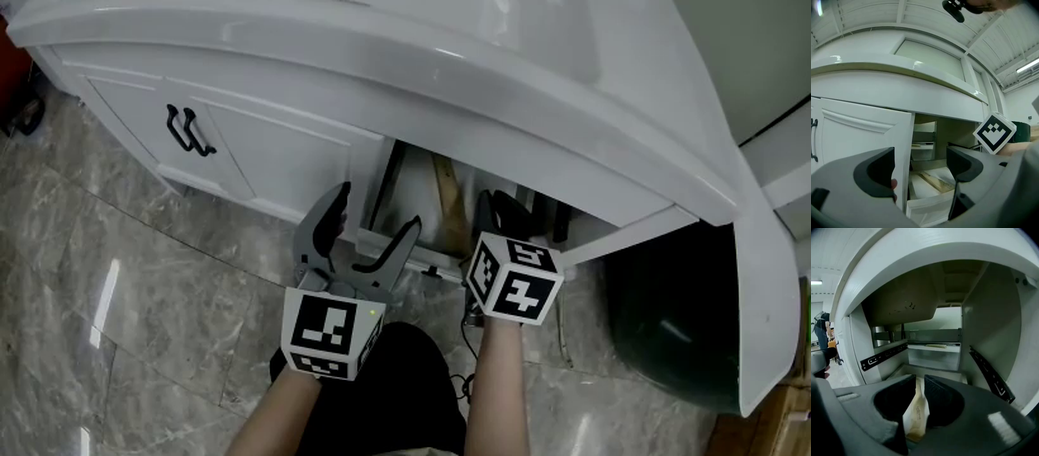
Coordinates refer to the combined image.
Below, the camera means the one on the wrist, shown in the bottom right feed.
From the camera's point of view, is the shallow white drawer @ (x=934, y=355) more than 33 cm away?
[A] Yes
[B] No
[A]

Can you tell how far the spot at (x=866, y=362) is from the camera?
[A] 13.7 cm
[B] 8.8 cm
[A]

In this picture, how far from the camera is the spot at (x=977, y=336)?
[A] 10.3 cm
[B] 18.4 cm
[B]

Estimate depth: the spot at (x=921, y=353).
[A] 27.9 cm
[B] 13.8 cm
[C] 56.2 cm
[C]

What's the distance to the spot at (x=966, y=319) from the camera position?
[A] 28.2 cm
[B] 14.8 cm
[A]

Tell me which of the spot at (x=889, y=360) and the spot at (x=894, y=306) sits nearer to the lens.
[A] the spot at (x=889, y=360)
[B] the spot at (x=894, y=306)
[B]

